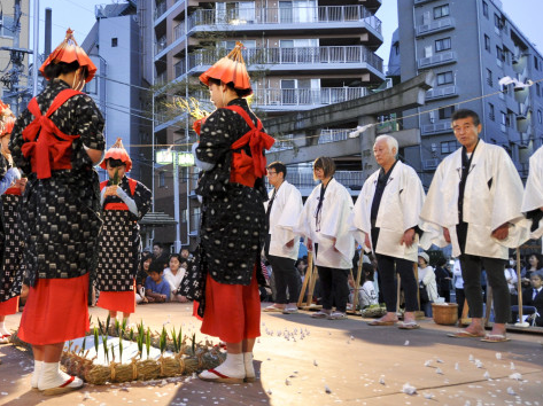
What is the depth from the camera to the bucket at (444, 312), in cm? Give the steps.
Edge pixels: (432, 314), (457, 314)
Actual size across the line of sight ≈ 27.3 cm
Size in pixels = 457 − 432 = 25 px
Focal length ≈ 540 px
Distance from the camera = focal length × actual size ÷ size in pixels = 540 × 27.3 ÷ 25 = 589.7 cm
